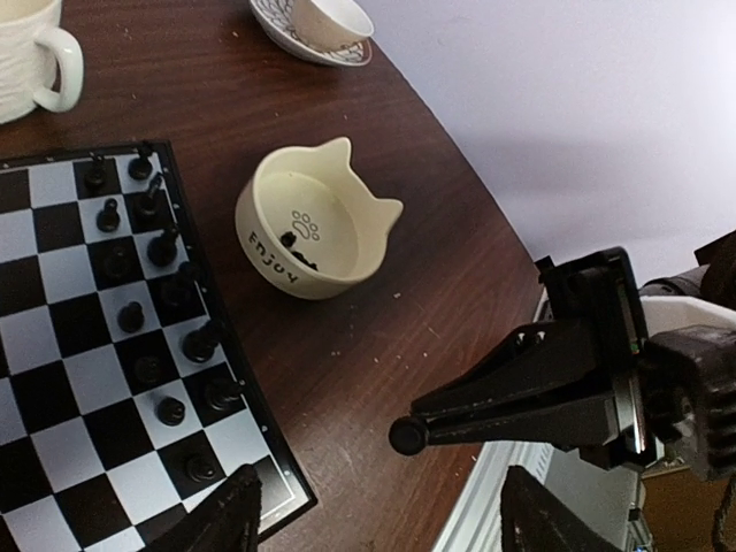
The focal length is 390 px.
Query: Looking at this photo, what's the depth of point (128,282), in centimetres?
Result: It's roughly 19.6 cm from the lens.
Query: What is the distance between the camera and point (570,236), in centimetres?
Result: Close to 66.5 cm.
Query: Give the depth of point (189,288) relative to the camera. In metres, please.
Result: Depth: 0.223 m.
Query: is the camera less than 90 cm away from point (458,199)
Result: yep
